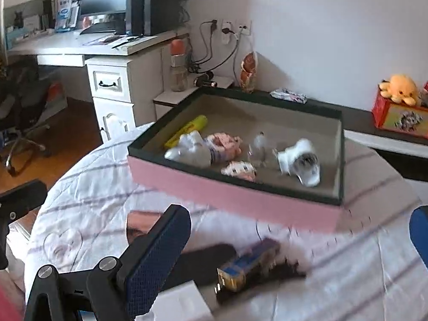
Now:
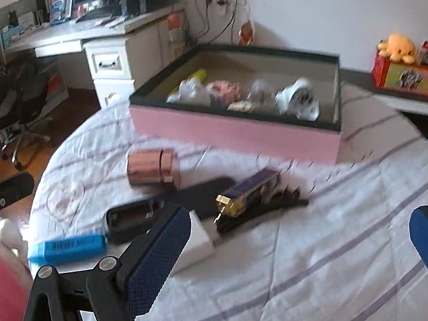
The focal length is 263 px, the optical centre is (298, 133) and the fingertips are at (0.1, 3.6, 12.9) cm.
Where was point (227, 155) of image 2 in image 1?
[226, 218]
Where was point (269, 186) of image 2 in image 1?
[268, 257]
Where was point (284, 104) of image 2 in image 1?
[286, 166]
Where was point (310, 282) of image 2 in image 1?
out of view
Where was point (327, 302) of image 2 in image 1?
out of view
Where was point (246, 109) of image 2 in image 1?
[247, 170]
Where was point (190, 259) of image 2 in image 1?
out of view
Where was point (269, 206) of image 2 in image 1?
[268, 278]
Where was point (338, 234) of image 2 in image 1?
[334, 307]
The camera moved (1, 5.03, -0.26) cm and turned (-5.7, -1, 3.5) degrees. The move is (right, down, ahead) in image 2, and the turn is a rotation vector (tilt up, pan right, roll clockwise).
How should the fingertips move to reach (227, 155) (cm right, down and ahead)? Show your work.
Same point in image 1: (226, 218)
Lens distortion: too large to triangulate
Depth: about 30.7 cm
Right of the camera: about -8.5 cm
Down from the camera: about 2.6 cm
Offset = (right, down, depth) - fingertips = (-8.5, 2.6, 30.7) - (0.1, 3.6, 12.9) = (-8.6, -1.0, 17.8) cm
Is that point where the fingertips would close? no
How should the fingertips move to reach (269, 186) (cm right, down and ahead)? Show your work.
Same point in image 1: (268, 257)
Lens distortion: too large to triangulate
Depth: about 25.9 cm
Right of the camera = (x - centre x) * depth / focal length = (269 - 298) * 25.9 / 263 = -2.9 cm
Down from the camera = (y - centre y) * depth / focal length = (186 - 133) * 25.9 / 263 = 5.2 cm
Offset = (right, down, depth) - fingertips = (-2.9, 5.2, 25.9) - (0.1, 3.6, 12.9) = (-3.0, 1.6, 13.0) cm
Is that point where the fingertips would close? no
